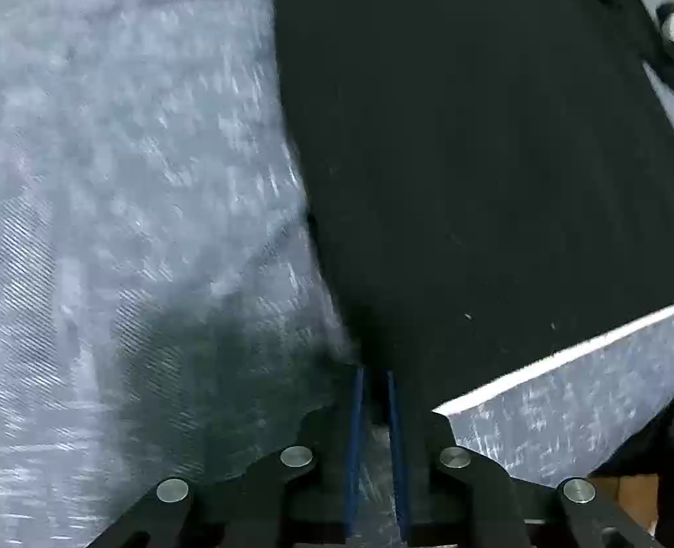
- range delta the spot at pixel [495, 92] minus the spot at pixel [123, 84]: 58 millimetres
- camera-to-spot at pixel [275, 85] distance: 173 millimetres
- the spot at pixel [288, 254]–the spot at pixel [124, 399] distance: 82 millimetres
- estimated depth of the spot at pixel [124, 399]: 123 millimetres
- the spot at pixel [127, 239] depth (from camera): 135 millimetres
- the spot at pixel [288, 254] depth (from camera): 154 millimetres
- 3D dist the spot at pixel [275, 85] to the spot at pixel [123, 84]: 71 millimetres
